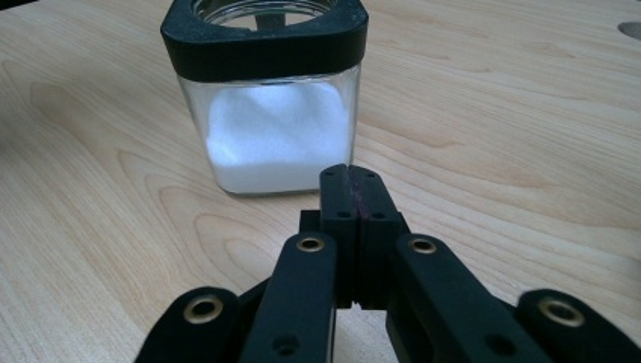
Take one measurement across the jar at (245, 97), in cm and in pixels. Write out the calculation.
Real size: about 6.9 cm
Edges: (185, 97), (357, 97)
Apparent size = 357 - 185 = 172 px
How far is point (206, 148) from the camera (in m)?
0.15
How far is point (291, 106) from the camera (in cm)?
13.3
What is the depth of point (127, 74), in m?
0.25
